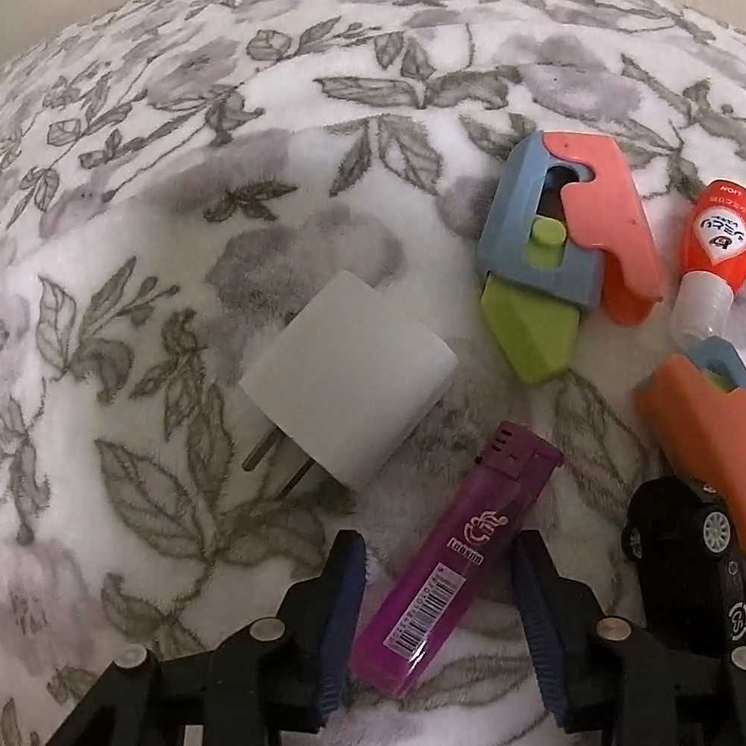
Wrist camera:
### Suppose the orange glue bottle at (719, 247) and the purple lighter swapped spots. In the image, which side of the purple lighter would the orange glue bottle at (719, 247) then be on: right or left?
left

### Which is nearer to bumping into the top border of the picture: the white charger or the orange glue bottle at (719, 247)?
the orange glue bottle

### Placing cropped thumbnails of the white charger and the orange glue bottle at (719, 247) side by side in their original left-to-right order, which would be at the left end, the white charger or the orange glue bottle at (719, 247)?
the white charger

